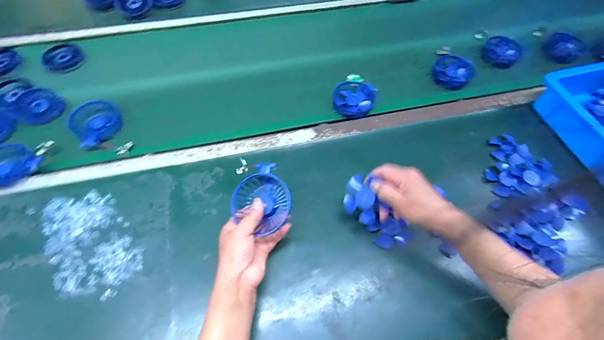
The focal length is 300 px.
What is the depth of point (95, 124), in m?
0.584
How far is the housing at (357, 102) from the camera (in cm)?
64.8
